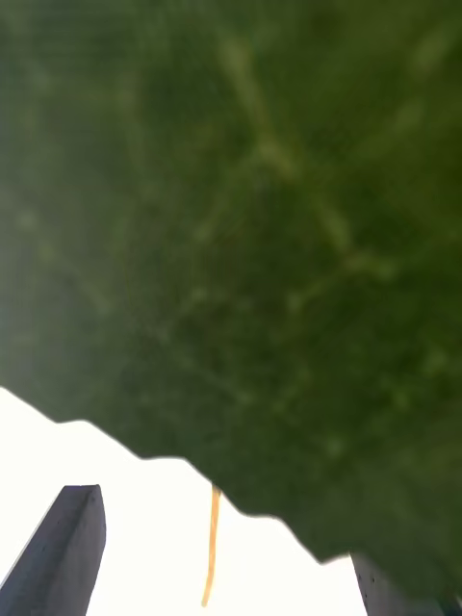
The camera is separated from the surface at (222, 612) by 27.8 cm.
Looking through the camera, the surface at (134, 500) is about 30.6 cm away.
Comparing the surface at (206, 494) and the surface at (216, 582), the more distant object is the surface at (206, 494).
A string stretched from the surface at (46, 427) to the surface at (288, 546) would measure 25.3 cm.
